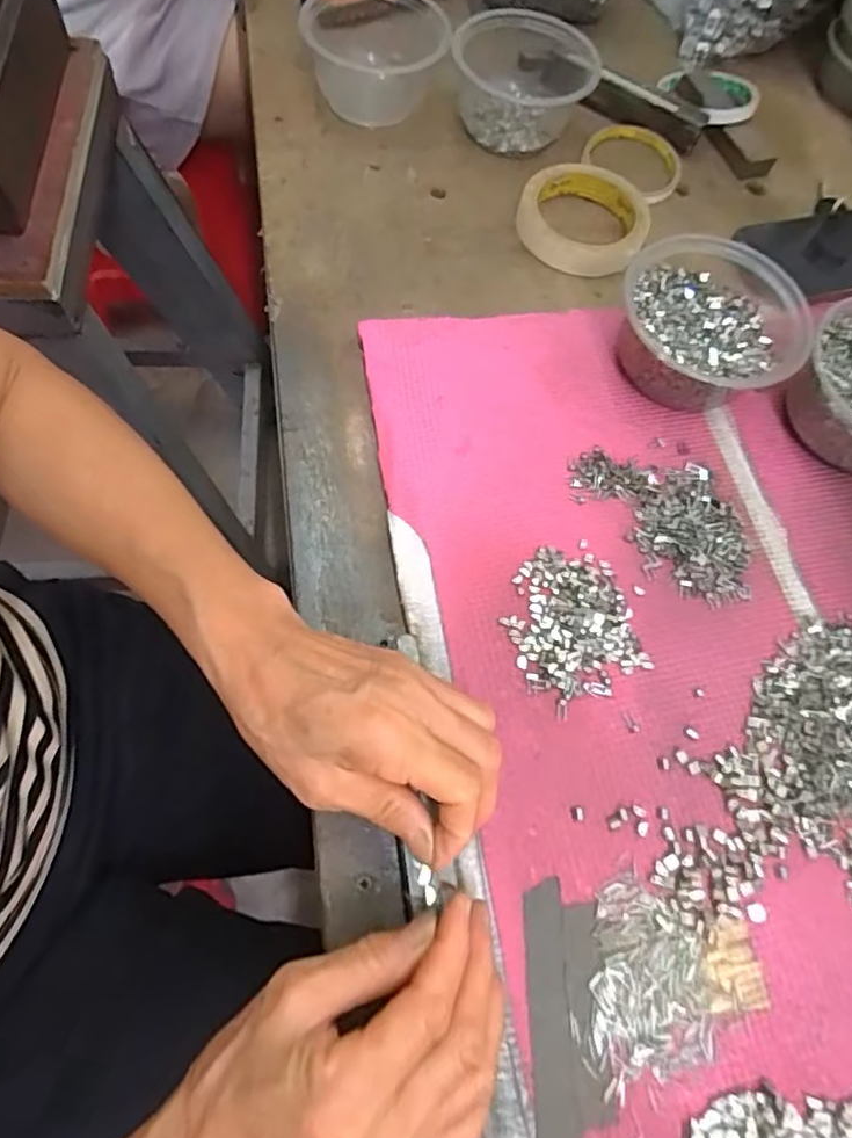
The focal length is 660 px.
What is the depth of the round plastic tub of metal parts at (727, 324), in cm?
43.6
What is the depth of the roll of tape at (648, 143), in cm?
56.6
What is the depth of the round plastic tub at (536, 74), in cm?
54.3
